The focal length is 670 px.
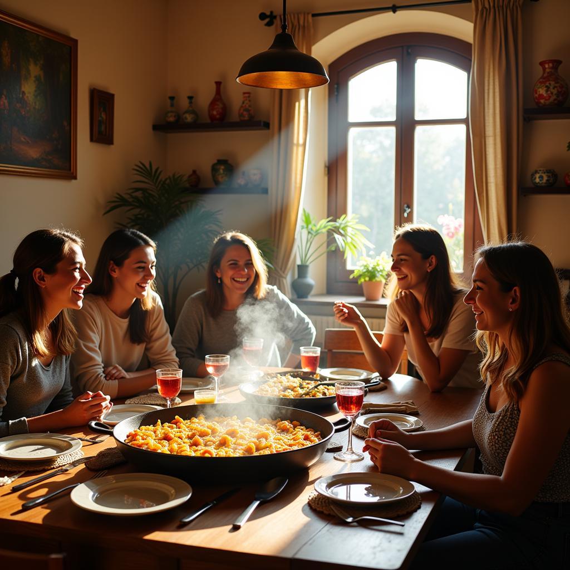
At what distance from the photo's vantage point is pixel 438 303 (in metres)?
2.81

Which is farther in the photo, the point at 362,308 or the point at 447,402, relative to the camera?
the point at 362,308

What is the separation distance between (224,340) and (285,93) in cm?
230

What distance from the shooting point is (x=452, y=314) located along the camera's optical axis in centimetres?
277

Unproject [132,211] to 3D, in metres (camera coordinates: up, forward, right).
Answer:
(0.53, 4.84, -1.11)

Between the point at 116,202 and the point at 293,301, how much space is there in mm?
1429

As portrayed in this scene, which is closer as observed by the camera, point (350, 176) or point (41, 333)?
point (41, 333)

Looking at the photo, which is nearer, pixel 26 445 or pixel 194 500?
pixel 194 500

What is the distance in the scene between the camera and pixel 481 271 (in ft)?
5.93

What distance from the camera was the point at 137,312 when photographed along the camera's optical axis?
2.81 m

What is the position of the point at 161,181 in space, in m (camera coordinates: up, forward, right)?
(0.77, 4.97, -0.92)

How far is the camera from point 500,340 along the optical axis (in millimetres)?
1893

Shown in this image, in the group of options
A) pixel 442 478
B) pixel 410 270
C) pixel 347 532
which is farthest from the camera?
pixel 410 270

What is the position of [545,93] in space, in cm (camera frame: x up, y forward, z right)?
(118, 410, 160)

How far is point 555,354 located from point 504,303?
0.64 ft

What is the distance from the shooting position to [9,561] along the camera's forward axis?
1056 mm

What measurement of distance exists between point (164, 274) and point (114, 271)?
2061 millimetres

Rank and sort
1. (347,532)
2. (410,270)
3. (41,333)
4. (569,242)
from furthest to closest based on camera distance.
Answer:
(569,242) > (410,270) > (41,333) > (347,532)

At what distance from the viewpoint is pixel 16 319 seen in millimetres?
2105

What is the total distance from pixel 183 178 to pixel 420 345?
10.0 ft

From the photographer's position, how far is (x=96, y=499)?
55.4 inches

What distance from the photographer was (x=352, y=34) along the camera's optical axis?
4855 millimetres

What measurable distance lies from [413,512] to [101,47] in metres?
3.97
